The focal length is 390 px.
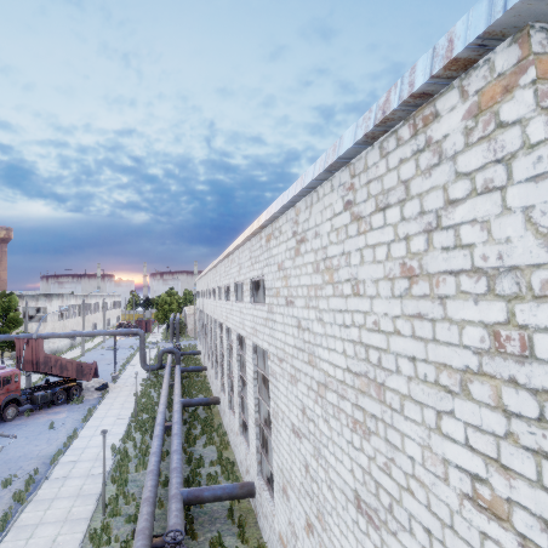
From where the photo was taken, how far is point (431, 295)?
4712 mm

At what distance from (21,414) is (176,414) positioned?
14721 millimetres

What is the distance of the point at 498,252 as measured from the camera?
3732mm

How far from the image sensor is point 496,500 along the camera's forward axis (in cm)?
398

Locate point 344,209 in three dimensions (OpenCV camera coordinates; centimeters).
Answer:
(121, -115, 685)

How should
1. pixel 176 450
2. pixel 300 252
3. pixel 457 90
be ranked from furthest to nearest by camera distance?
pixel 176 450
pixel 300 252
pixel 457 90

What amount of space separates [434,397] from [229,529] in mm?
13941

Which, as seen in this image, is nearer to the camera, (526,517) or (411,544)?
(526,517)

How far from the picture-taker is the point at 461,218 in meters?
4.16

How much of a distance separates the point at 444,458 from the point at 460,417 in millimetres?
626

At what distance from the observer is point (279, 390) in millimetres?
11828

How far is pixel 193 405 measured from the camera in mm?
28874

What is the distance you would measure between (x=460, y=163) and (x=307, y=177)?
13.3 feet

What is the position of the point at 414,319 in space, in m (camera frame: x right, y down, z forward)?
(1.72, 0.55, 5.06)

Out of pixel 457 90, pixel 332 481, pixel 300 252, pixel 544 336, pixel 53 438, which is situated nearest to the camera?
pixel 544 336

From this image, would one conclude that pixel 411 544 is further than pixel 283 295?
No

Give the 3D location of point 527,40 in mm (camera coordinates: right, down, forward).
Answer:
(2086, -1940, 3278)

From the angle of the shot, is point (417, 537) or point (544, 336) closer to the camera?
point (544, 336)

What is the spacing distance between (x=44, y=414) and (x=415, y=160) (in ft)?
113

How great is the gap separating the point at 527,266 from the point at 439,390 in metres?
1.87

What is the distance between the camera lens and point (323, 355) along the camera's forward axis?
26.9 feet

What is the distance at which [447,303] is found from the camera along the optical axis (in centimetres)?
444

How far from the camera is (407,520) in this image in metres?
5.47
